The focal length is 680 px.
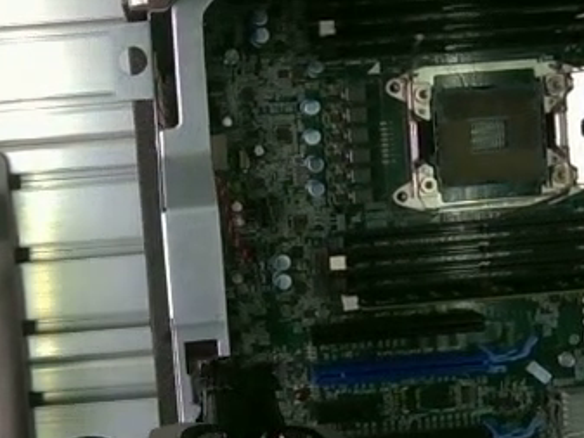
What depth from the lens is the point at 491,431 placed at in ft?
1.237

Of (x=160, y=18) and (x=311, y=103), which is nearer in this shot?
(x=160, y=18)

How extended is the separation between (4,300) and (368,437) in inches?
8.09

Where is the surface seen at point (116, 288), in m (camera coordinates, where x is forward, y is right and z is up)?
(0.362, -0.095, -0.038)

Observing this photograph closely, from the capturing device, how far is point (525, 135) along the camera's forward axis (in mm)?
368

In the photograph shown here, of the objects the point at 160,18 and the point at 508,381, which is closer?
the point at 160,18

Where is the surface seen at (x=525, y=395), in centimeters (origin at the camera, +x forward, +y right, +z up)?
(38.2, 12.2, -9.3)

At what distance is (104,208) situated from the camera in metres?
0.358

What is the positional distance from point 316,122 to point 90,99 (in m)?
0.120

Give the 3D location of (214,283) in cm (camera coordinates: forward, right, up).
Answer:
(20.1, -2.3, -1.9)

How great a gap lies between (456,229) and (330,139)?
81 millimetres

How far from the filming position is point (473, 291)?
14.53 inches

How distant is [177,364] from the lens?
0.203m

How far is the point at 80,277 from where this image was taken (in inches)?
14.15

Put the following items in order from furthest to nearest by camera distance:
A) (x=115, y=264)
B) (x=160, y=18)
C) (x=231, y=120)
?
1. (x=115, y=264)
2. (x=231, y=120)
3. (x=160, y=18)

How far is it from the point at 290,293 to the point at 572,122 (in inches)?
6.59

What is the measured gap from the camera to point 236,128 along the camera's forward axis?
1.140 feet

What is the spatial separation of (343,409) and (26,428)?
17.0 cm

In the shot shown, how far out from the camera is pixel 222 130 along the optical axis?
346mm

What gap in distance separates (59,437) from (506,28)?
322 millimetres

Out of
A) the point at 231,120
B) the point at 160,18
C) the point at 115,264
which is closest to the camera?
the point at 160,18

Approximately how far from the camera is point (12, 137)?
348 millimetres
